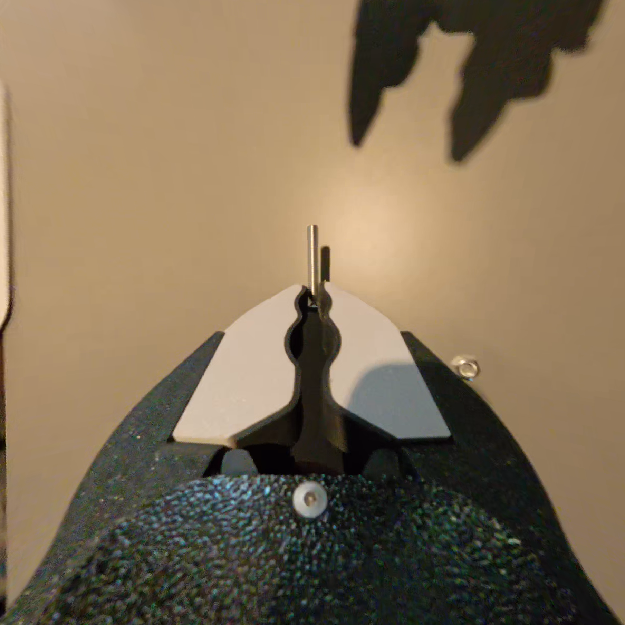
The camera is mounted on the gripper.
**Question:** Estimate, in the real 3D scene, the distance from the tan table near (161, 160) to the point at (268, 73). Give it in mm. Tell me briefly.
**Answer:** That's roughly 90 mm.

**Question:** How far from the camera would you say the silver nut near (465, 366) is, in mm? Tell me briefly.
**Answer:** It's about 139 mm away.

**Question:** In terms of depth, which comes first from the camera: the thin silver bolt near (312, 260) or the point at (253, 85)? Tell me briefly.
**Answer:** Should be the thin silver bolt near (312, 260).

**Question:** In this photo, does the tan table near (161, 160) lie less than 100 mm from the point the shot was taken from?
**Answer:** no

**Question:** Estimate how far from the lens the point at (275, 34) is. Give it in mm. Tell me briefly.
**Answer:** 169 mm or so.

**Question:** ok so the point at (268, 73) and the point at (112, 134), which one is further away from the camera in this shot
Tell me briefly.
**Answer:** That would be the point at (112, 134).

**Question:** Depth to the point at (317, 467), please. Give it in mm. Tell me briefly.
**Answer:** Estimated at 159 mm.

